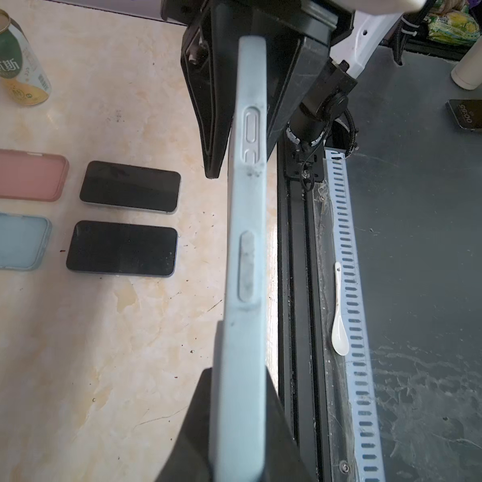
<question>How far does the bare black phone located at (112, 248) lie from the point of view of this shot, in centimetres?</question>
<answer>About 38.8 centimetres</answer>
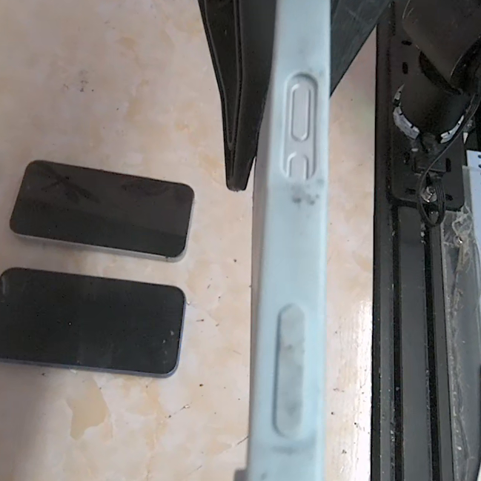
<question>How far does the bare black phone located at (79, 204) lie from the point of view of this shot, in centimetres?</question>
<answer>About 42.5 centimetres</answer>
